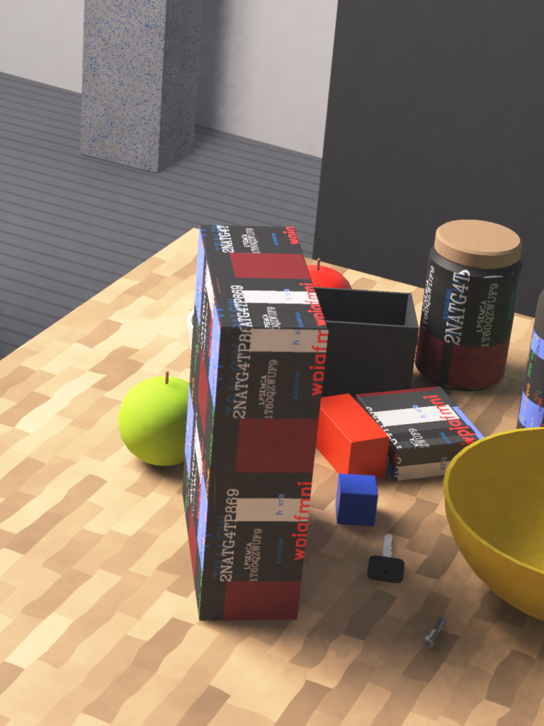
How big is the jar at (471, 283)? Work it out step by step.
True size ~ 14.1 cm
Opposite edges: (457, 390), (481, 220)
Apparent size = sqrt((481 - 457)**2 + (390 - 220)**2) = 172 px
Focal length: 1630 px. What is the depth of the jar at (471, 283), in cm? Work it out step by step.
Depth = focal length * true size / apparent size = 1630 * 14.1 / 172 = 133.6 cm
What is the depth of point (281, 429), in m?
0.982
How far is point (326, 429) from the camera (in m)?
1.227
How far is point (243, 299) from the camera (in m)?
0.980
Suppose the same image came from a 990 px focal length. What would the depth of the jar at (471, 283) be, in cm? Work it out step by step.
Depth = focal length * true size / apparent size = 990 * 14.1 / 172 = 81.2 cm
